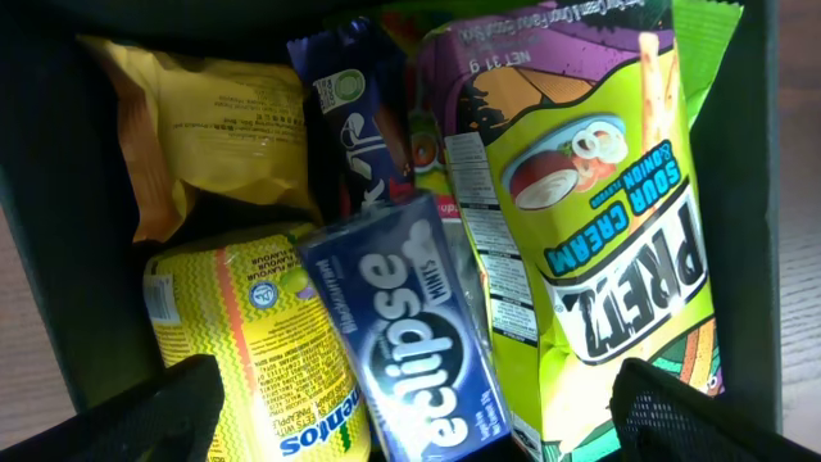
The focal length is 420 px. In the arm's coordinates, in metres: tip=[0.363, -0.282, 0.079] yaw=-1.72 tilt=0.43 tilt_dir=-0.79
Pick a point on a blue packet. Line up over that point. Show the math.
Blue packet: at (377, 257)
Going straight down, the gripper lands at: (394, 352)
Gap right in the picture ≈ -0.005 m
Gap up in the picture ≈ 0.026 m
Picture right, in the arm's axes = (cos(yaw), sin(yaw)) = (cos(-1.72), sin(-1.72)) = (-0.149, -0.989)
Picture up, in the arm's axes = (-sin(yaw), cos(yaw)) = (0.989, -0.149)
Move = gap right × picture right + gap up × picture up = -0.005 × (-0.149, -0.989) + 0.026 × (0.989, -0.149) = (0.026, 0.001) m
New position = tip + move = (0.363, -0.282) + (0.026, 0.001) = (0.389, -0.281) m
Length of the move = √(0.026² + 0.001²) = 0.026 m
Already lined up (within 0.02 m)? 0.026 ≥ 0.02, so no
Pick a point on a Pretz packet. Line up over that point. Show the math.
Pretz packet: at (552, 76)
Going straight down, the gripper lands at: (394, 352)
Gap right in the picture ≈ 0.042 m
Gap up in the picture ≈ 0.073 m
Picture right, in the arm's axes = (cos(yaw), sin(yaw)) = (cos(-1.72), sin(-1.72)) = (-0.149, -0.989)
Picture up, in the arm's axes = (-sin(yaw), cos(yaw)) = (0.989, -0.149)
Move = gap right × picture right + gap up × picture up = 0.042 × (-0.149, -0.989) + 0.073 × (0.989, -0.149) = (0.066, -0.052) m
New position = tip + move = (0.363, -0.282) + (0.066, -0.052) = (0.429, -0.334) m
Length of the move = √(0.066² + (-0.052)²) = 0.084 m
Already lined up (within 0.02 m)? 0.084 ≥ 0.02, so no
